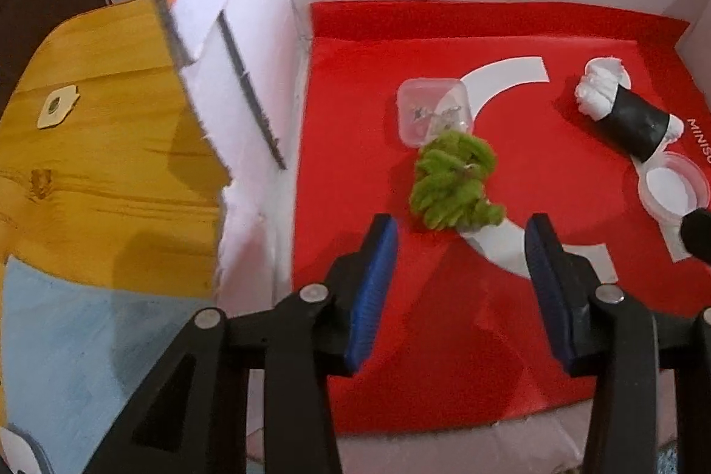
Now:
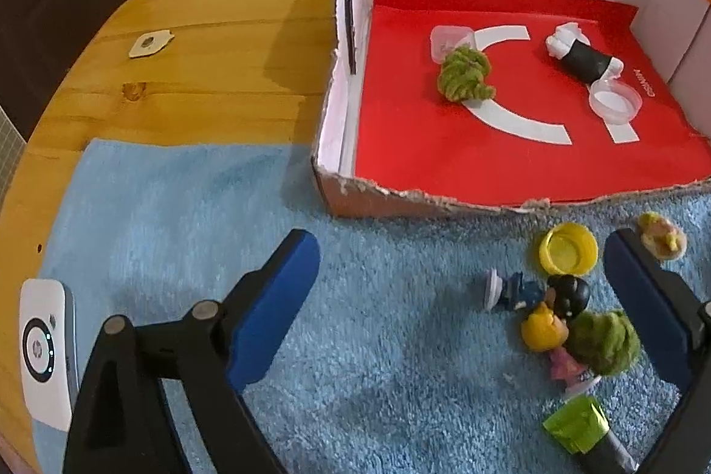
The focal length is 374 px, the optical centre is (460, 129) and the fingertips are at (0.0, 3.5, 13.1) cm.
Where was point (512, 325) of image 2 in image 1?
out of view
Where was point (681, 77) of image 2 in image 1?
out of view
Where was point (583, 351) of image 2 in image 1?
out of view
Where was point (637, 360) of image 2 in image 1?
out of view
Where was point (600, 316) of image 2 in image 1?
out of view
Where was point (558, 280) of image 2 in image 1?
out of view
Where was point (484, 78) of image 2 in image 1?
[485, 189]
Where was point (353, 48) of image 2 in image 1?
[273, 139]
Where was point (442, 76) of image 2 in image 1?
[418, 197]
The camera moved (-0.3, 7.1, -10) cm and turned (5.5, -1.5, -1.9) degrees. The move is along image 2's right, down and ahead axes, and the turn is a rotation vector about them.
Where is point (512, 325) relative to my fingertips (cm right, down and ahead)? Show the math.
In image 1: out of view, so can't triangulate
Estimated depth ~ 16.1 cm
Right of the camera ~ 2.5 cm
Down from the camera ~ 9.4 cm
From the fingertips = (right, down, depth) - fingertips = (2.5, 9.4, 16.1) - (0.0, 3.5, 13.1) = (2.5, 5.9, 3.0) cm
Between the fingers? no
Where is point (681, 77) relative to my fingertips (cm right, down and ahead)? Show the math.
In image 1: out of view, so can't triangulate
Estimated depth ~ 28.6 cm
Right of the camera ~ 19.4 cm
Down from the camera ~ -4.6 cm
From the fingertips = (right, down, depth) - fingertips = (19.4, -4.6, 28.6) - (0.0, 3.5, 13.1) = (19.4, -8.1, 15.5) cm
Between the fingers? no
